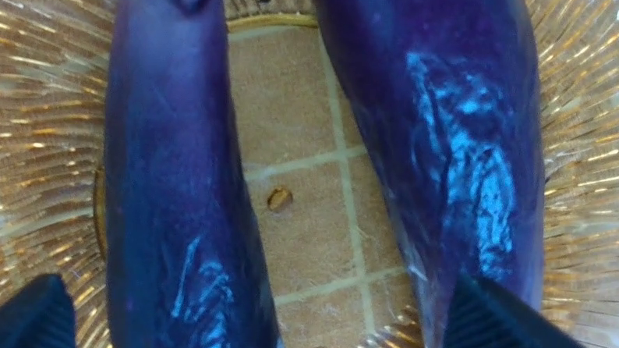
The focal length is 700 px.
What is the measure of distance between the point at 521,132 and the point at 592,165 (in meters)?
0.060

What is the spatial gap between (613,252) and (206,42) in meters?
0.141

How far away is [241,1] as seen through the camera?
18.1 centimetres

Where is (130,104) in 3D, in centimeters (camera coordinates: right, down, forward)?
(-3.9, -1.5, 15.0)

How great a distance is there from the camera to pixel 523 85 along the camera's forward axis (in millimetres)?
160

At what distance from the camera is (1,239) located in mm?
179

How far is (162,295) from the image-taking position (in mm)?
153

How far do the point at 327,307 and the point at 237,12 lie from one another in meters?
0.088

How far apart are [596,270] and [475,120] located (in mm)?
89

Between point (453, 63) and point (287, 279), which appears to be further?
point (287, 279)

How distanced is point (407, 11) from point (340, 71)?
0.025 m

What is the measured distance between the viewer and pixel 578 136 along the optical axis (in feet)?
0.684

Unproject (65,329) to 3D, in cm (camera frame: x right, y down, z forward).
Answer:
(-3.8, 2.5, 10.9)

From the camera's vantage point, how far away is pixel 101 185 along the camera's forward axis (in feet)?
0.600

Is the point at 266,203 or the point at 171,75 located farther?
the point at 266,203

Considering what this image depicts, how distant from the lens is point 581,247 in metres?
0.219

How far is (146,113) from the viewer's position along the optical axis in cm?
14.9

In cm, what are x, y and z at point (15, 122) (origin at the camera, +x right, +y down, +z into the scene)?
(-7.4, -1.3, 17.3)

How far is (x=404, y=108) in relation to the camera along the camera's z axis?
0.525ft
